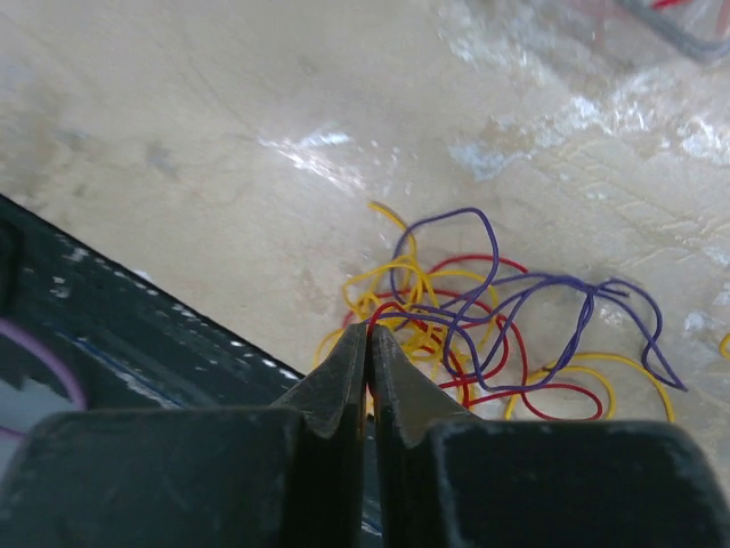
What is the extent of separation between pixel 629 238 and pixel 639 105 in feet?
0.17

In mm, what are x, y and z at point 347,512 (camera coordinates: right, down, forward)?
(-4, 33, 64)

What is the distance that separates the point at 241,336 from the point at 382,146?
0.425 feet

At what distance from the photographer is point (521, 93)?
0.18m

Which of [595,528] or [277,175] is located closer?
[595,528]

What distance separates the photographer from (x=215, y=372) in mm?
258

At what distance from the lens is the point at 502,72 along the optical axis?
17.6 cm

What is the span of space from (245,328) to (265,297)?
23 millimetres

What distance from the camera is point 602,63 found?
0.17m

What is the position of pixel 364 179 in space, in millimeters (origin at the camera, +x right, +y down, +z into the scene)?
(-4, -46, 204)

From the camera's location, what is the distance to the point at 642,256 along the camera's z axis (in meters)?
0.18

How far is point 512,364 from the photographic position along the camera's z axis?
0.21 metres

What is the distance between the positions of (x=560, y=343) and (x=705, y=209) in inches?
3.02

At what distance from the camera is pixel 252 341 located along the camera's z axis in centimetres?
24.8

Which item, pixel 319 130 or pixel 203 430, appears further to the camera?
pixel 319 130

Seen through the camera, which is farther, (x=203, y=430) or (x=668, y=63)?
(x=668, y=63)

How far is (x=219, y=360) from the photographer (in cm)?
25.6

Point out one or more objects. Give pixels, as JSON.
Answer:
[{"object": "cables", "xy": [456, 321]}]
